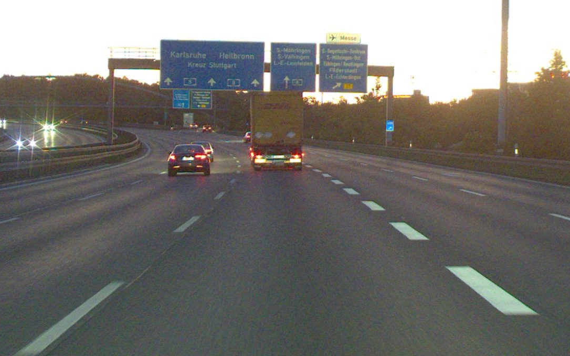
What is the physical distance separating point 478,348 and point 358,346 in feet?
2.83

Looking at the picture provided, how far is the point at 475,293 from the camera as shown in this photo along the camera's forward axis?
1746 cm

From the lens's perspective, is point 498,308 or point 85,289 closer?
point 498,308

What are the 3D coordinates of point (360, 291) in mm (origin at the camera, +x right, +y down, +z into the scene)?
(742, 1112, 17627)

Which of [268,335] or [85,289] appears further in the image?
[85,289]

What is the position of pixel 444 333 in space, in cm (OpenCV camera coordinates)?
(123, 119, 1389)

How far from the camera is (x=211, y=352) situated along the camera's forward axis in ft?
41.8

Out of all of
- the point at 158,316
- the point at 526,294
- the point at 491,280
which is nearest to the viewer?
the point at 158,316

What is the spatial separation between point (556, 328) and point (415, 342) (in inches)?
59.6

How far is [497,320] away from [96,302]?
3.87 metres

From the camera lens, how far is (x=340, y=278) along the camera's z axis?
63.1 ft

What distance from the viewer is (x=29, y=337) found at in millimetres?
13752

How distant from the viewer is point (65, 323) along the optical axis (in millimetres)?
14770

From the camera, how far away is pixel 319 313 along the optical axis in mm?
15385

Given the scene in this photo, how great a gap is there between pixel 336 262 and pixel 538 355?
9258 mm

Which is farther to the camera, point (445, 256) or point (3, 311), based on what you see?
point (445, 256)

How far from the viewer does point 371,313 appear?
1535 cm

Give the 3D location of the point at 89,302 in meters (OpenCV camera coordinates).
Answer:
(-1.80, 1.15, 16.60)

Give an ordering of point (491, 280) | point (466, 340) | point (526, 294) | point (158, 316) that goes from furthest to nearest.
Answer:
point (491, 280) > point (526, 294) > point (158, 316) > point (466, 340)

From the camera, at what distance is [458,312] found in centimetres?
1547

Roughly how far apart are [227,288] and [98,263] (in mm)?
4089

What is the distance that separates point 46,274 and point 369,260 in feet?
14.2

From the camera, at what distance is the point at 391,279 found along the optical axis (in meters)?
19.1
